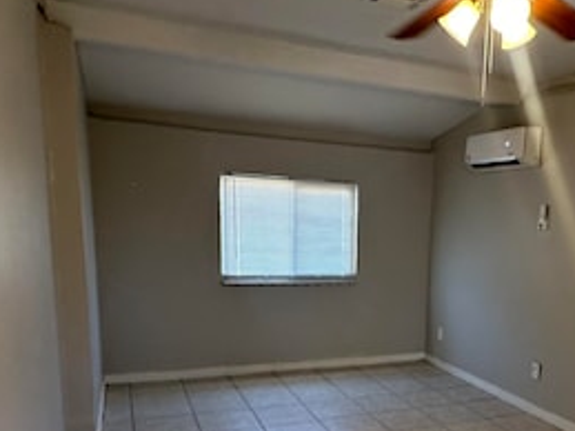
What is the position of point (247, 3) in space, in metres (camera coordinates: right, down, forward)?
(-0.13, -0.97, 2.99)

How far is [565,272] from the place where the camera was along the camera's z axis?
3.37 m

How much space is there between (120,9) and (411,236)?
2.96m

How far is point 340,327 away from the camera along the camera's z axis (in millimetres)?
5054

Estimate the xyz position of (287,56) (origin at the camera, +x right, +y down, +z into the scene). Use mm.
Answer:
(62, -874, 3508)

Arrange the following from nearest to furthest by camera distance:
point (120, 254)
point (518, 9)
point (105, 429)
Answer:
point (518, 9)
point (105, 429)
point (120, 254)

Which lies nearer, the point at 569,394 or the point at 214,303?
the point at 569,394

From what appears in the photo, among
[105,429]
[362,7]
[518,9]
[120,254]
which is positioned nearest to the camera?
[518,9]

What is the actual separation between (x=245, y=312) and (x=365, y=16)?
2.74 meters

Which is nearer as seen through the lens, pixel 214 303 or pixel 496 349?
pixel 496 349

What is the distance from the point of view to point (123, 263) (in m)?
4.65

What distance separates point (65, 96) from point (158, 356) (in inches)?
87.4

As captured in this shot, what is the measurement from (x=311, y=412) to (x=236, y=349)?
1.18 m

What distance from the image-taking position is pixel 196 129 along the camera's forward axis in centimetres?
478

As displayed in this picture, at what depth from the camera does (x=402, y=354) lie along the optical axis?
5.17 metres

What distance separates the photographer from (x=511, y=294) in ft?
12.8

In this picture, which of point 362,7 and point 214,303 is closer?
point 362,7

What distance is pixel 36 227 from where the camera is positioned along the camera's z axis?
273 centimetres

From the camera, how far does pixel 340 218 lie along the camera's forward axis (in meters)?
5.07

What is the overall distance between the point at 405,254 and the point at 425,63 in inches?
78.8

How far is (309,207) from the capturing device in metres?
4.98

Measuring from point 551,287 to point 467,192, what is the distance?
131 centimetres

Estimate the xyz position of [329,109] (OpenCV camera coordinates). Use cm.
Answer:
(40, -77, 456)
